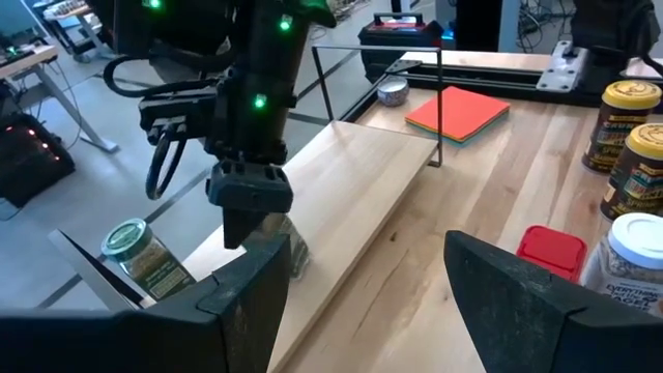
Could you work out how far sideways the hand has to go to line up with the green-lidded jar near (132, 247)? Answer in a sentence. The lateral move that lines the hand up with the green-lidded jar near (132, 247) is 0.198 m left.
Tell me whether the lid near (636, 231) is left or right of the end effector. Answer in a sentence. To reach the lid near (636, 231), the hand has to go right.
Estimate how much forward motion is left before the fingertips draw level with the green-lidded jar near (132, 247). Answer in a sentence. Along where the gripper points, the separation between its tips and the green-lidded jar near (132, 247) is 0.175 m.
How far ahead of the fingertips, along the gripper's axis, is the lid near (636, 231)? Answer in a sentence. Looking down the gripper's axis, the fingertips are behind the lid near (636, 231) by 0.133 m.
